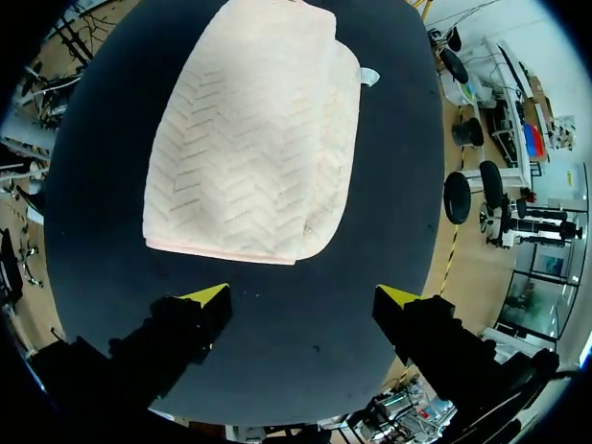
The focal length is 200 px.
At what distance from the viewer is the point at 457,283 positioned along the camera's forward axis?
4.559 ft

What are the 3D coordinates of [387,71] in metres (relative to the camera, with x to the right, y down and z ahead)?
(0.152, -0.258, 0.248)

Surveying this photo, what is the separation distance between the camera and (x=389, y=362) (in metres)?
0.30

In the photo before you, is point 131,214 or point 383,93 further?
point 383,93

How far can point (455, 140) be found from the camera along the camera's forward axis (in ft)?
3.98

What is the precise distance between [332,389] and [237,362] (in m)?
0.19

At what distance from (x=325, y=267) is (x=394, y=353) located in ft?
0.86

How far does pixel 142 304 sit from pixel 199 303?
0.20 m

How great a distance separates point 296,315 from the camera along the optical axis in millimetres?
241

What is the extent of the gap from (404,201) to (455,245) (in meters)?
1.61

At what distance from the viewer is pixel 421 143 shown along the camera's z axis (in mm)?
273

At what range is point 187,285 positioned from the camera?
204mm

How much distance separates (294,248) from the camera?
0.20 metres

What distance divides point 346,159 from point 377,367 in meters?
0.38

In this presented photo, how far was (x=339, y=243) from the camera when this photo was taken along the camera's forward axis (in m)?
0.25

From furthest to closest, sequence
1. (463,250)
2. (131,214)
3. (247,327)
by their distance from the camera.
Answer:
(463,250) → (247,327) → (131,214)

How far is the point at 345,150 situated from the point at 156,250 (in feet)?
0.84

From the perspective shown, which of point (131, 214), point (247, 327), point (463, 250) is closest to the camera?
point (131, 214)

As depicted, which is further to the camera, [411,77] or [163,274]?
[411,77]

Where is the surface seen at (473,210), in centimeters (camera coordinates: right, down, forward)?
(170.1, -10.8, 138.6)

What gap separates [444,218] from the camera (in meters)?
1.25

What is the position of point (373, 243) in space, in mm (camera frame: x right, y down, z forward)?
(106, 29, 261)

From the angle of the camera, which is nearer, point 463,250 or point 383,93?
point 383,93
